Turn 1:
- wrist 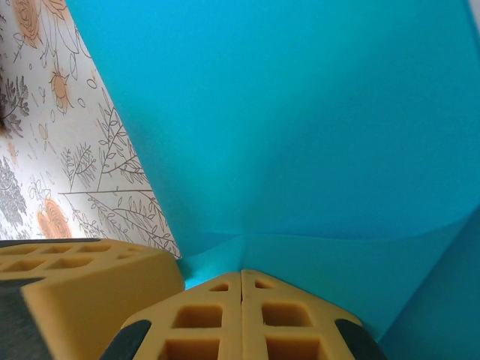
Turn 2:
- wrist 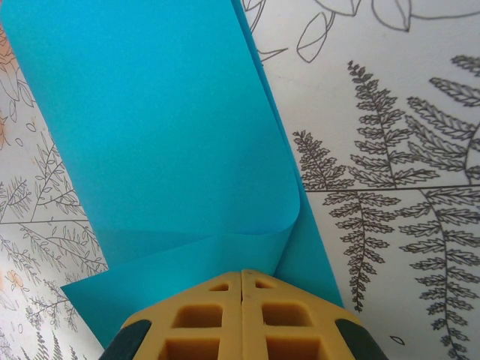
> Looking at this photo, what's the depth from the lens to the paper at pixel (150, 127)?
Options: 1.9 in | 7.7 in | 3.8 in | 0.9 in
3.8 in
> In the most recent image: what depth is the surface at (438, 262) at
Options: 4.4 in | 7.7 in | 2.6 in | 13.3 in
2.6 in
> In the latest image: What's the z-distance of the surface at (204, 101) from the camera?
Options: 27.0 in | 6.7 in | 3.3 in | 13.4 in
3.3 in
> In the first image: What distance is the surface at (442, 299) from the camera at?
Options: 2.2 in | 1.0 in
2.2 in
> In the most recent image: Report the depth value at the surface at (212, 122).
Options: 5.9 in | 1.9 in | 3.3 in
3.3 in
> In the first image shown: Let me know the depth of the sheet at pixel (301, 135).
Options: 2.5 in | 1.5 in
2.5 in
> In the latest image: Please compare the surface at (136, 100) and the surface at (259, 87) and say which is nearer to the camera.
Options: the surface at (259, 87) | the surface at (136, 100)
the surface at (259, 87)
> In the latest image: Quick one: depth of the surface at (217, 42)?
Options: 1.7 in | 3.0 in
3.0 in
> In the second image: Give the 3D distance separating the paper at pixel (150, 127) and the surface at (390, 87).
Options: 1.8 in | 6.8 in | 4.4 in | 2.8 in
2.8 in
